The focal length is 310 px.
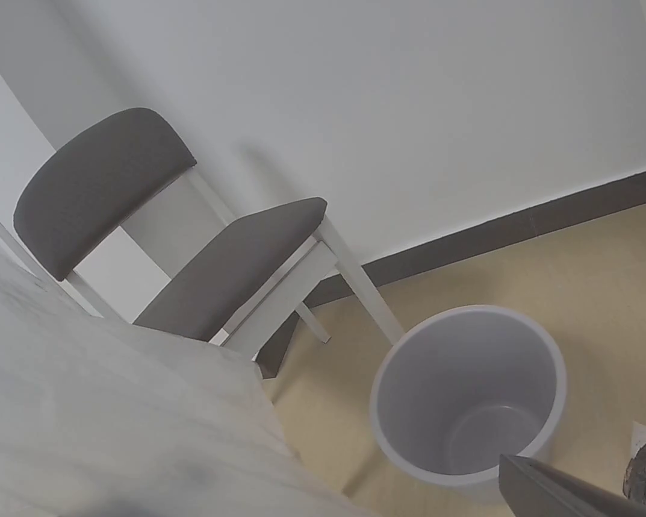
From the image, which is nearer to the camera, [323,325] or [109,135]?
[109,135]

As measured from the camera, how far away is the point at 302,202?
467 millimetres

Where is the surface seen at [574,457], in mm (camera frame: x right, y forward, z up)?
(375, 313, -285)

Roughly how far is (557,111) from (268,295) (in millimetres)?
698

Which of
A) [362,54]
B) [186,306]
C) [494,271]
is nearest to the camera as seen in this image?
[186,306]

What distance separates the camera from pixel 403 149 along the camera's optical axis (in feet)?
2.316

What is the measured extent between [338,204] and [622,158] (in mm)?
731

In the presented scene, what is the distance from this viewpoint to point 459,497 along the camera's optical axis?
375 mm

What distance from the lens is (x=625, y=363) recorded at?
14.15 inches

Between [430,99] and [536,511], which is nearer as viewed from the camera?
[536,511]

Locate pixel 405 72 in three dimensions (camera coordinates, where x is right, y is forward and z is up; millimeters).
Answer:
(165, 603, 398)

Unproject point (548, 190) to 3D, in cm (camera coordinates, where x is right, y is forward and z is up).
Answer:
(54.2, 64.7, 18.3)

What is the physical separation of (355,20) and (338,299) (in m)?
0.788

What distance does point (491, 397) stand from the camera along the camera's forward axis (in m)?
0.441

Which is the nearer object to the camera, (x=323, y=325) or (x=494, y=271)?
(x=494, y=271)

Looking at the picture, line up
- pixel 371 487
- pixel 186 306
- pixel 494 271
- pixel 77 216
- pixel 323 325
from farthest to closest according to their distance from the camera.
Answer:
pixel 323 325, pixel 494 271, pixel 77 216, pixel 371 487, pixel 186 306

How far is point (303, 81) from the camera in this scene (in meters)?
0.669

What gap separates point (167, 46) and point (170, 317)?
68.9 cm

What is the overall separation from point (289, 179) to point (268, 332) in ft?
1.745

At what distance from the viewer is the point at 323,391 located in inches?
29.35

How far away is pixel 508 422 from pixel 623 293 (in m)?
0.363

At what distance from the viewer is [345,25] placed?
1.892 feet

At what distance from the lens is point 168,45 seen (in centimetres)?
67.1
